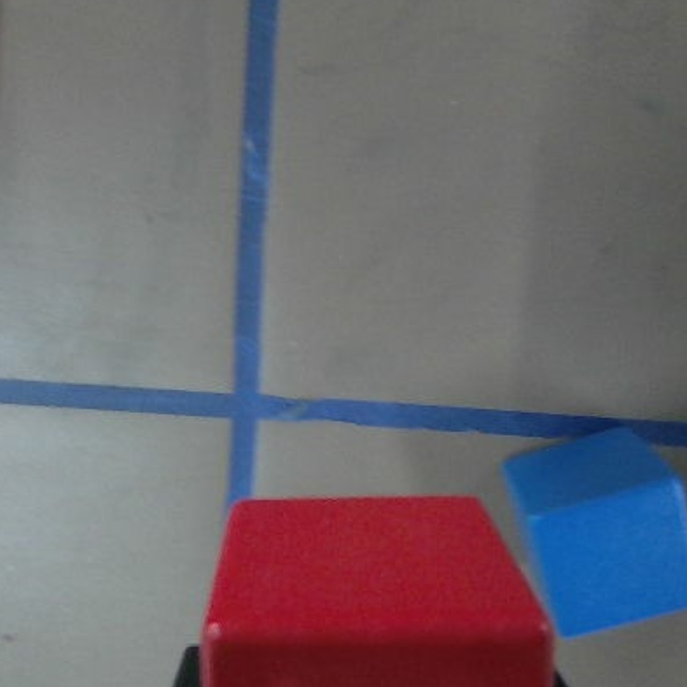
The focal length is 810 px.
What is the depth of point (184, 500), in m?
0.318
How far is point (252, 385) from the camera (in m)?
0.303
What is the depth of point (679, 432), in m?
0.303
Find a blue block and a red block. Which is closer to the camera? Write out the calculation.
Blue block: pixel (602, 509), depth ≈ 25.9 cm
Red block: pixel (376, 652), depth ≈ 11.1 cm
Compare the depths: 11.1 < 25.9
Closer: red block
